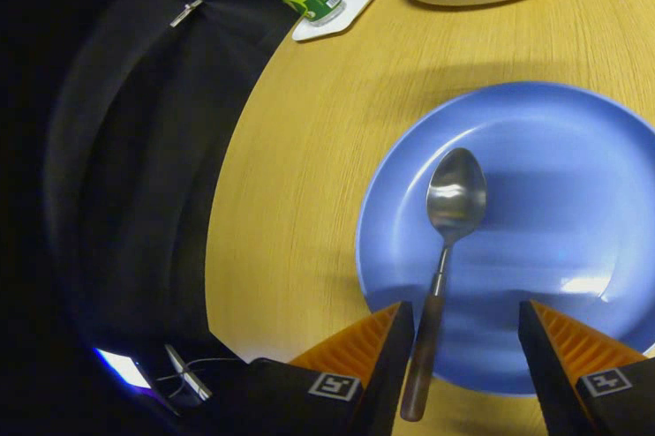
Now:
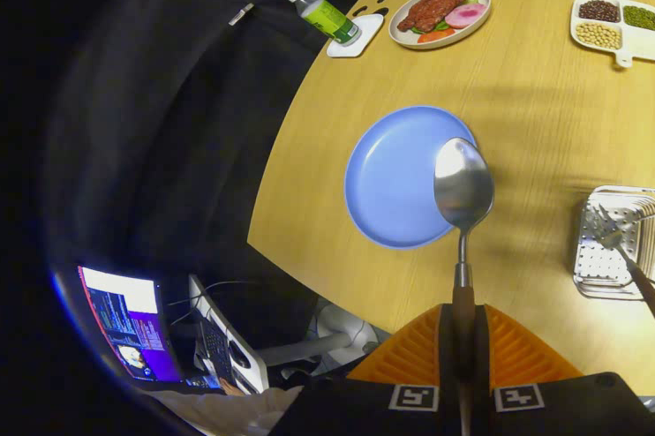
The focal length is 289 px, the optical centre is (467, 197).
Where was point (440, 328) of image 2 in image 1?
on the gripper
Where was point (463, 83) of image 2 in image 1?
[574, 50]
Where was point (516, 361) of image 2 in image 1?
on the gripper
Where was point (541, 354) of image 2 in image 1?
on the gripper
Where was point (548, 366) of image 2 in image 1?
on the gripper
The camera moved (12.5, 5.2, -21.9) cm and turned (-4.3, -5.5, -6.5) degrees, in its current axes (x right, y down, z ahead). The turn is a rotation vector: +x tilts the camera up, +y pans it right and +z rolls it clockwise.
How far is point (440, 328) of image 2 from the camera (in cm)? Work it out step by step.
Same point in image 1: it moves with the camera, so can't triangulate
Depth by eye ~ 11.1 cm
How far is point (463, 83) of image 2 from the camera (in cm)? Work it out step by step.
Same point in image 1: (574, 50)
Lens distortion: too large to triangulate
Depth by eye ~ 39.4 cm
